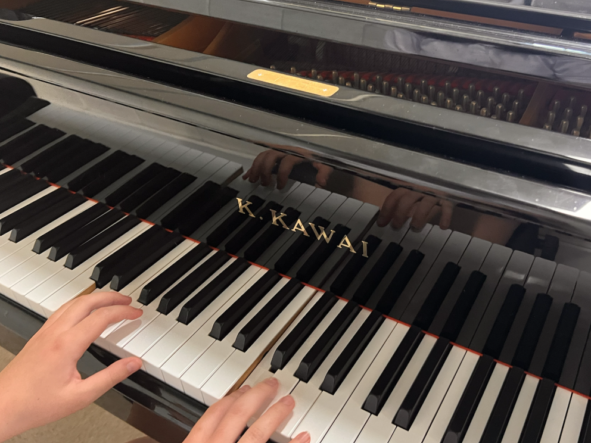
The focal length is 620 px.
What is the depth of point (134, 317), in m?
0.579
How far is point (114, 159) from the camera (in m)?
0.642
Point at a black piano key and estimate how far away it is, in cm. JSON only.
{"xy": [499, 418], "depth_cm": 48.5}
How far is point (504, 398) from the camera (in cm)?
49.5
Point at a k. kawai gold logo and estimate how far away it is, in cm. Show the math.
Location: (301, 227)
Endpoints: (236, 199), (366, 250)
Size in the image = √((366 − 236)² + (250 − 199)²) = 140 px
Physical size ≈ 12.3 cm
Depth = focal length × physical size / size in the image = 620 × 12.3 / 140 = 54.5 cm
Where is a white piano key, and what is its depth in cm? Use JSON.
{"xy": [341, 395], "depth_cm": 51.8}
